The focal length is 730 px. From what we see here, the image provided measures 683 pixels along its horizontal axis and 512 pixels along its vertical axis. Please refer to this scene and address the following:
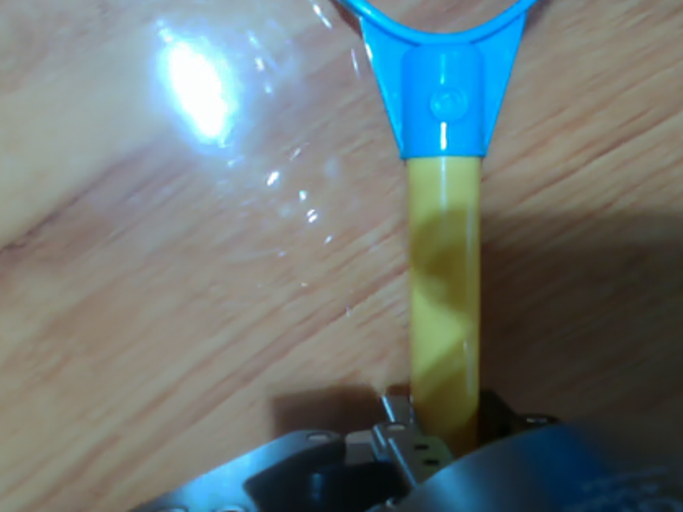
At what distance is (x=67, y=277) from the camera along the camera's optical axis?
0.23 meters

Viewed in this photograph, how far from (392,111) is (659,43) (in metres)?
0.09

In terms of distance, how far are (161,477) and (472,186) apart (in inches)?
5.47

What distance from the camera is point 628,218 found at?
0.23 m

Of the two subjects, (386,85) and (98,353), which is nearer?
(386,85)

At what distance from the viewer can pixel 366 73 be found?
0.721 feet

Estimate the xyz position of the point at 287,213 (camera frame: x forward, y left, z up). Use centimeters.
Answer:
(22.5, 1.7, 1.3)

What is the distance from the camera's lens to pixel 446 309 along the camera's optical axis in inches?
6.98

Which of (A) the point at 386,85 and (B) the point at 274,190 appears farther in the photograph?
(B) the point at 274,190

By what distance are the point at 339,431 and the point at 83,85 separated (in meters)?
0.13

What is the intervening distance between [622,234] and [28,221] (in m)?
0.18

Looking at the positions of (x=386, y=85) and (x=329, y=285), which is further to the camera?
(x=329, y=285)

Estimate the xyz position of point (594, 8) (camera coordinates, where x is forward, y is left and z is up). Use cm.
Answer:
(21.8, -7.4, 7.2)

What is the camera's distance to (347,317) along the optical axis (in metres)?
0.23

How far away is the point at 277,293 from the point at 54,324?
0.07 m

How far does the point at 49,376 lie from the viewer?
23.1 centimetres

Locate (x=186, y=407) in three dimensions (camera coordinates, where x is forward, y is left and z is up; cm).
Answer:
(23.3, 5.0, -4.8)

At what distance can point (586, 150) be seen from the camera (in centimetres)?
22.4

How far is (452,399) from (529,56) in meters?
0.11

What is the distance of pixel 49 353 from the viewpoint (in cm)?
23.0

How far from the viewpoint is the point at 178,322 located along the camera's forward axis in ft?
0.75
